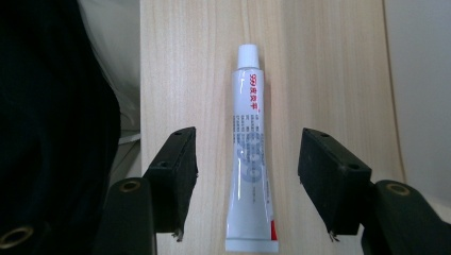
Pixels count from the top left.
Looking at the white lid at (248, 50), how wide is it in inches? Return JSON. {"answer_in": 0.5}
Estimate the camera's range to the white lid at (248, 50). Use inches. Return JSON. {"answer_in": 5.9}
Any idea how far the white lid at (248, 50) is from the white tube at (251, 237) in inches? Return JSON. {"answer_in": 4.8}
